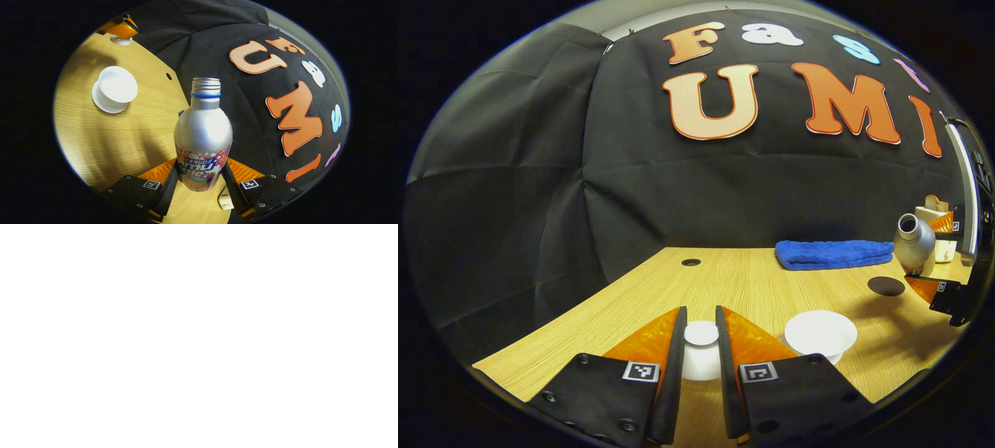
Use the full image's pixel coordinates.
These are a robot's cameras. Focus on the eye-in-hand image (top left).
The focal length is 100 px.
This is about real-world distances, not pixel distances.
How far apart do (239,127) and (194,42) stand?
2.421ft

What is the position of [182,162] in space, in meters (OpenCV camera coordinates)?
(-0.019, 0.060, 0.098)

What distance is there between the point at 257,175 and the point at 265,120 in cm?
41.3

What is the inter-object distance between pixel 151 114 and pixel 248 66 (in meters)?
0.547

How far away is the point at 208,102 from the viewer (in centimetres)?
8.7

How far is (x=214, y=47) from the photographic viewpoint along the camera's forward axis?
538 millimetres

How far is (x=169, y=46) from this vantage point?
1.934 ft

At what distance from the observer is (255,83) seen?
439 millimetres

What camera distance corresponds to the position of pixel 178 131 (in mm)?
92

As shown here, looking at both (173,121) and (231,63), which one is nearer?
(173,121)

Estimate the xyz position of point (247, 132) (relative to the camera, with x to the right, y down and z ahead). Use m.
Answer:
(0.232, 0.096, 0.443)

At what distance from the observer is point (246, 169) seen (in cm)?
9.7

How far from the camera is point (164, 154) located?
24.8cm

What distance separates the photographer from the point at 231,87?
0.493 meters

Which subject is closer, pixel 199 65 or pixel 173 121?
pixel 173 121

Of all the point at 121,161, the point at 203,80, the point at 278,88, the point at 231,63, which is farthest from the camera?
the point at 231,63

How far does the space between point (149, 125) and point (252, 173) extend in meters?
0.279
